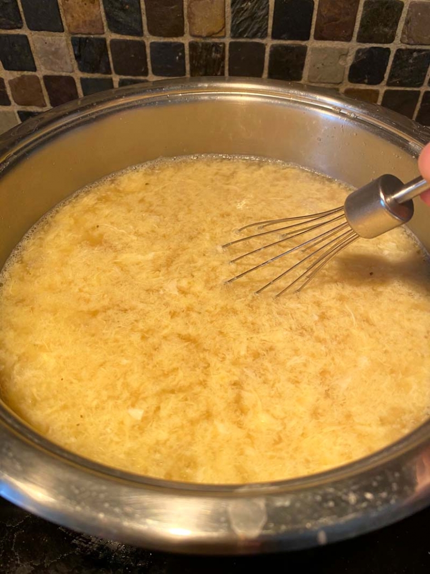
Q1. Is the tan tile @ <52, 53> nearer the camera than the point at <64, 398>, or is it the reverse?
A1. point at <64, 398>

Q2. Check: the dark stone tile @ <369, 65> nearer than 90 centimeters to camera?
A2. Yes.

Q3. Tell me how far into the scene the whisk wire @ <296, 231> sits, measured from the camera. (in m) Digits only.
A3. 0.503

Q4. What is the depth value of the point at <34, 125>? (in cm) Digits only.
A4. 48.4

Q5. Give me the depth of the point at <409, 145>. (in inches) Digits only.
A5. 19.2

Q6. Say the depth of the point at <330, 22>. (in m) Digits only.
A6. 0.503

